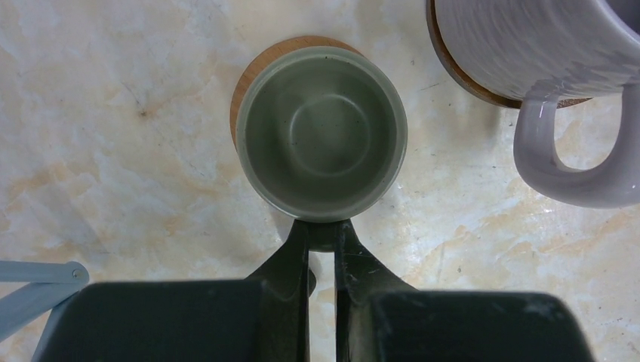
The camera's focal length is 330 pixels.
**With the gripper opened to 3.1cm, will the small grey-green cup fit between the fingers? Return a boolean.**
false

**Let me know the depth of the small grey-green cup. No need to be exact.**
The small grey-green cup is at a depth of 14cm.

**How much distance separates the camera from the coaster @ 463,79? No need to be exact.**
The scene depth at the coaster @ 463,79 is 16cm.

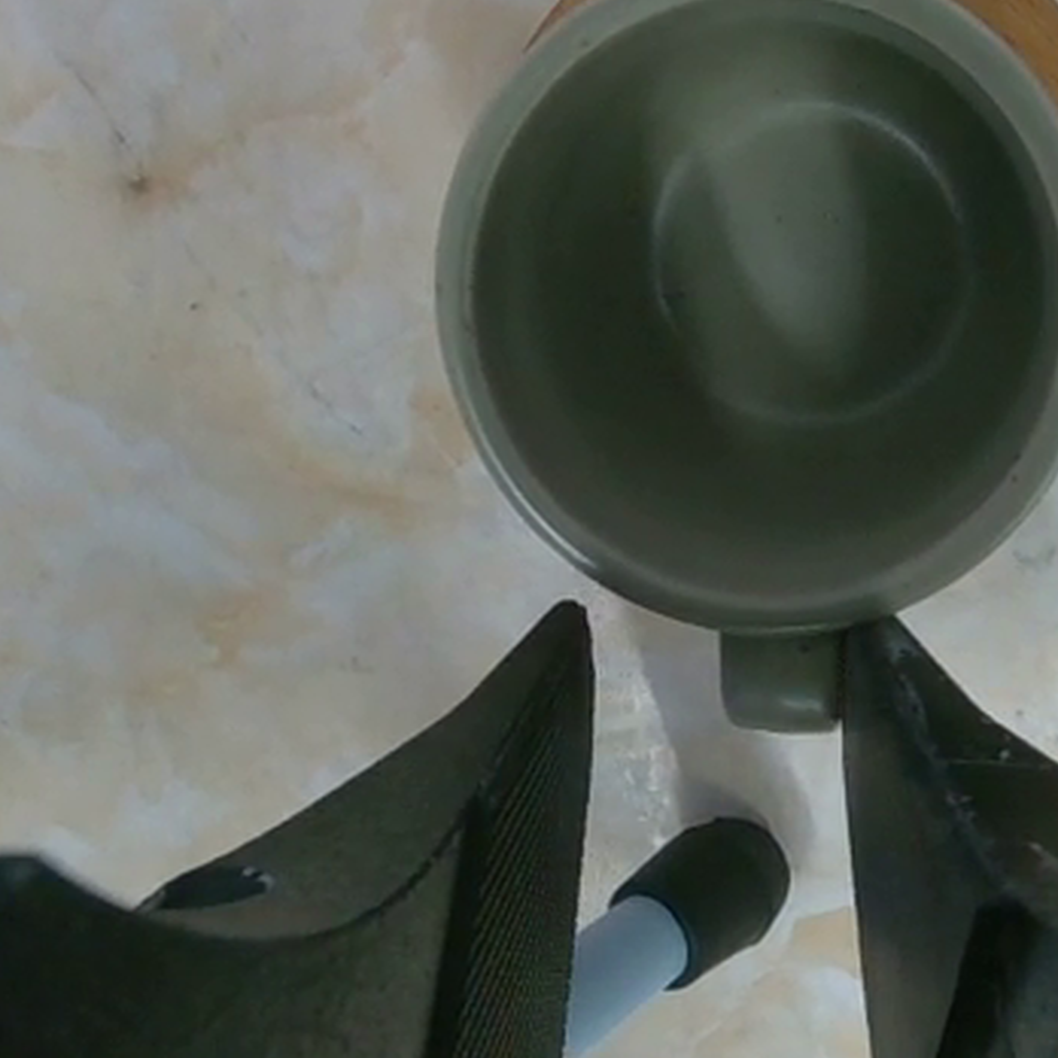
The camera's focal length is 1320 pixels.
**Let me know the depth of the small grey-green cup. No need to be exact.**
The small grey-green cup is at a depth of 15cm.

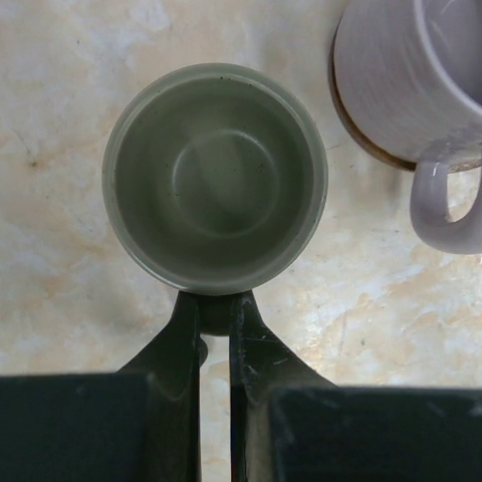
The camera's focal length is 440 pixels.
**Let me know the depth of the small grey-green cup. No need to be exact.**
The small grey-green cup is at a depth of 15cm.

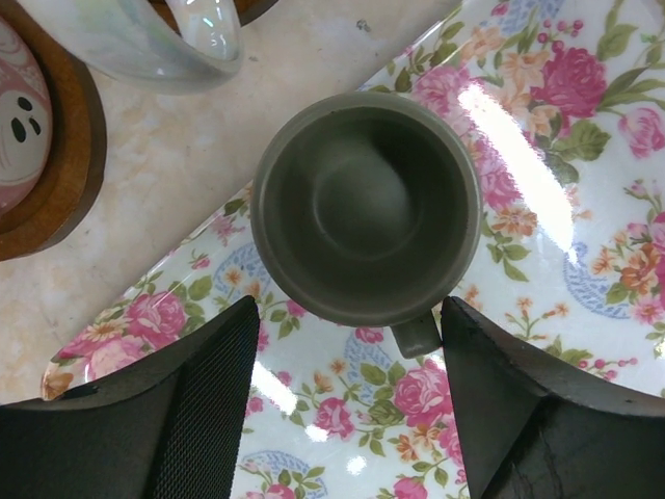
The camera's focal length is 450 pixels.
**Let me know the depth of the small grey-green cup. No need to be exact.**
The small grey-green cup is at a depth of 14cm.

